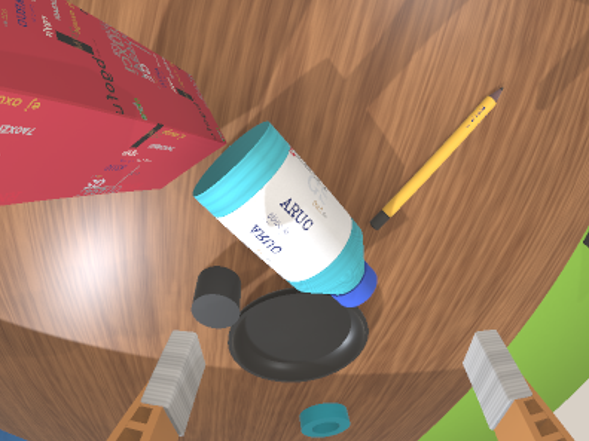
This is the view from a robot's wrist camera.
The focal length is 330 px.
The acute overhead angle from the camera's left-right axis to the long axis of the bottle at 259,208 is 51 deg.
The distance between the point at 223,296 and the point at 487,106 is 7.8 inches.
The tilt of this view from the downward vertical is 30 deg.
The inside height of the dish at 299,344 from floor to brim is 0.5 inches.
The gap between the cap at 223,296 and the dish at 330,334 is 0.2 inches.
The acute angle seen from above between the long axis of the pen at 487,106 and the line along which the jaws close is 51 deg.
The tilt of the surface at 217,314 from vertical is 90 deg.
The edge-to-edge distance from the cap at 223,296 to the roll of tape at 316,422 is 7.3 inches.
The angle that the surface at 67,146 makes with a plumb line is 26 deg.
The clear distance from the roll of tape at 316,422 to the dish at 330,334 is 3.2 inches.
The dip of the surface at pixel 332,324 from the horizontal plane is 0 deg.
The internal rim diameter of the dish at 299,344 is 4.0 inches.
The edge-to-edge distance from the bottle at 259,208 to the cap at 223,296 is 1.4 inches.
